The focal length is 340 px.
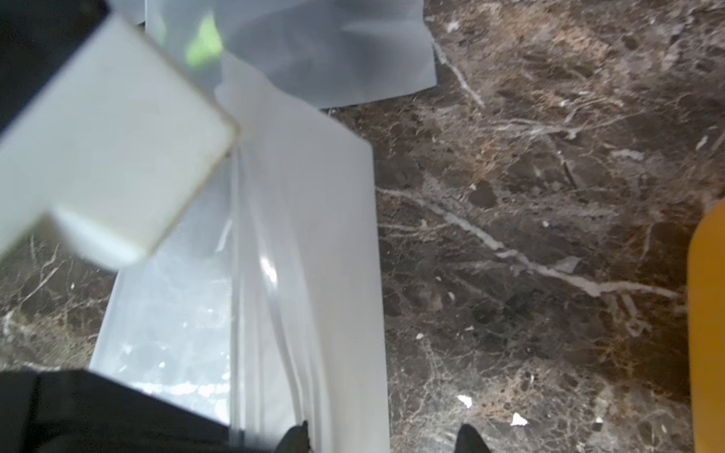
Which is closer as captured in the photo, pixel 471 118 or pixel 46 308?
pixel 471 118

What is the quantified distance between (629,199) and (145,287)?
0.329 m

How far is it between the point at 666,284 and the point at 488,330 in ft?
0.304

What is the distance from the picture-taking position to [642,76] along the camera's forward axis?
19.5 centimetres

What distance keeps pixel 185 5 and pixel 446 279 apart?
24.6 centimetres

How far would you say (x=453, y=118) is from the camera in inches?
8.80

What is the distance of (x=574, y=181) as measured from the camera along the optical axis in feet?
0.632

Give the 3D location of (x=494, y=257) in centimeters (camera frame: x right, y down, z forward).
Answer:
(7.8, 1.8, 19.5)

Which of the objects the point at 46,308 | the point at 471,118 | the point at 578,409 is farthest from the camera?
the point at 46,308

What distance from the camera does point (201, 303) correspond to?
24.6 centimetres

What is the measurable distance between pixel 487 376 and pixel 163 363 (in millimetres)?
221

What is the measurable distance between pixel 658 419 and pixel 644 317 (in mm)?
46

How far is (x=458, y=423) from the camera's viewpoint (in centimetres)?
18.0

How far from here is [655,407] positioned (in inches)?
6.14

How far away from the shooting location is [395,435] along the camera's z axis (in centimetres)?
18.8

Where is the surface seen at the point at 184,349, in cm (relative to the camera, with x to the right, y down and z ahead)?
(-12.6, 8.2, 24.1)

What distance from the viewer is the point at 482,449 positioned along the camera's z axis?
7.7 cm

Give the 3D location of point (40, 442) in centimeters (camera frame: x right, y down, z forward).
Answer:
(-6.7, 4.2, 7.0)

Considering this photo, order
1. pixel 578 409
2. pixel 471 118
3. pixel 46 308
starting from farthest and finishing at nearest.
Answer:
pixel 46 308 → pixel 471 118 → pixel 578 409

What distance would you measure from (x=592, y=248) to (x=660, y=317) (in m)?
0.044

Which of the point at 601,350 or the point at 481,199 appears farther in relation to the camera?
the point at 481,199

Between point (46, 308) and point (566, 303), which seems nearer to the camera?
point (566, 303)

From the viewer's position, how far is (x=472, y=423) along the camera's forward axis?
6.98 inches
